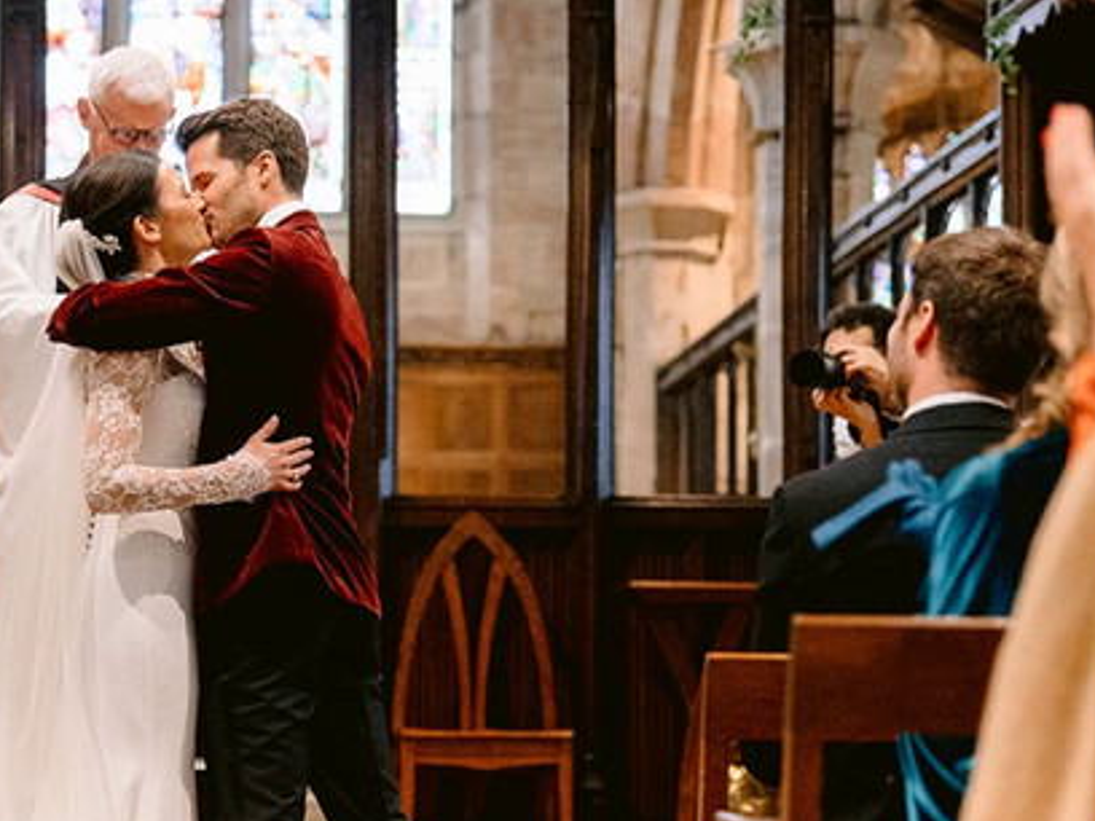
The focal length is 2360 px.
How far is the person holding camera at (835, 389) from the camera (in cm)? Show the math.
Endpoints: (841, 305), (841, 458)
Real size ≈ 28.7 cm
Apparent size = 458 − 305 = 153 px
Distance from the camera = focal length × real size ÷ apparent size = 2360 × 28.7 ÷ 153 = 442.7 cm
